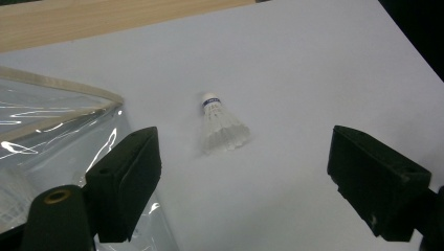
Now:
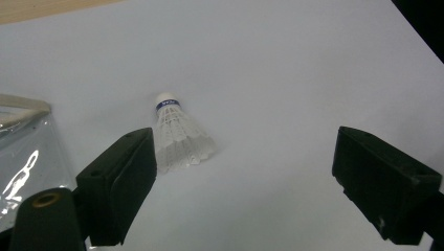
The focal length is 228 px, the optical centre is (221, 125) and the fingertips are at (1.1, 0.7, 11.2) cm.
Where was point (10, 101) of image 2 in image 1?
[101, 93]
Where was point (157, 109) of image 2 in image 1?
[204, 105]
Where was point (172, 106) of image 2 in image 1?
[215, 103]
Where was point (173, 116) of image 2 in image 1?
[215, 111]
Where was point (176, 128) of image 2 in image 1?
[217, 120]
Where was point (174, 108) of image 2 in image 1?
[216, 104]
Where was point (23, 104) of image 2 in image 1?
[108, 96]
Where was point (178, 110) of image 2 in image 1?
[219, 106]
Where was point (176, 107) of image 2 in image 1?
[218, 103]
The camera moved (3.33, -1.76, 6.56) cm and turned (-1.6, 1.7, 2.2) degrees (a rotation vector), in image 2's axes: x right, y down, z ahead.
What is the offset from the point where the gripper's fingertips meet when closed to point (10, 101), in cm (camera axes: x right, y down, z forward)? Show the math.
Same point in image 1: (101, 93)
Lens distortion: small
Corrected for the turn = (101, 93) rotated by (1.6, -1.7, -2.2) degrees = (90, 91)
Parallax in x = 90 - 10 = 80 px
Pixels from centre = 90 - 221 = -131 px
Depth = (focal length * move right - pixels from centre * move ahead) / parallax = (228 * 3.33 - (-131) * 6.56) / 80 = (759.24 - (-859.36)) / 80 = 1618.6 / 80 = 20.2 cm
Right of the camera ≈ -18.9 cm
Down from the camera ≈ -2.1 cm
Offset = (right, down, depth) - fingertips = (-18.9, -2.1, 20.2) - (1.1, 0.7, 11.2) = (-20.0, -2.8, 9.0) cm
If I closed now, would that point be between the fingertips? no
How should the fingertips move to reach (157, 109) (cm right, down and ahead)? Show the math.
Same point in image 1: (204, 105)
Lens distortion: small
Corrected for the turn = (204, 105) rotated by (1.6, -1.7, -2.2) degrees = (196, 99)
Parallax in x = 196 - 157 = 39 px
Pixels from centre = 196 - 221 = -25 px
Depth = (focal length * move right - pixels from centre * move ahead) / parallax = (228 * 3.33 - (-25) * 6.56) / 39 = (759.24 - (-164)) / 39 = 923.24 / 39 = 23.7 cm
Right of the camera = (x - centre x) * depth / focal length = (157 - 221) * 23.7 / 228 = -6.7 cm
Down from the camera = (y - centre y) * depth / focal length = (109 - 125) * 23.7 / 228 = -1.7 cm
Offset = (right, down, depth) - fingertips = (-6.7, -1.7, 23.7) - (1.1, 0.7, 11.2) = (-7.8, -2.4, 12.5) cm
If I closed now, would that point be between the fingertips? no
